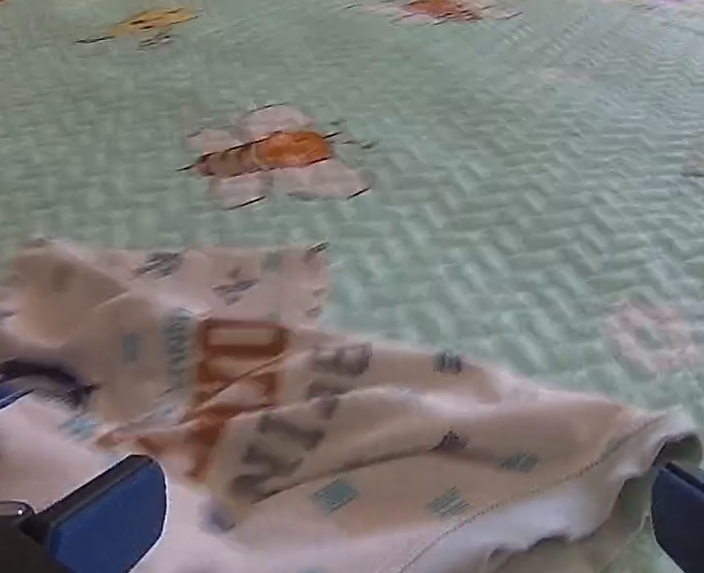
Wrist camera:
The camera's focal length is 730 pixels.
Operator: What's nearer the camera in this picture, pixel (18, 283) or pixel (351, 486)?
Robot: Between pixel (18, 283) and pixel (351, 486), the one that comes first in depth is pixel (351, 486).
Operator: For this image, is the camera closer to pixel (439, 243) or not, when compared with the hem at (650, 435)? (yes/no)
Robot: no
Operator: Less than 50 cm from the camera: is that where the garment at (332, 465) is? (yes/no)
Robot: yes
Operator: Camera distance of pixel (536, 156) in cm?
Robot: As far as I can tell, pixel (536, 156) is 45.9 cm from the camera.
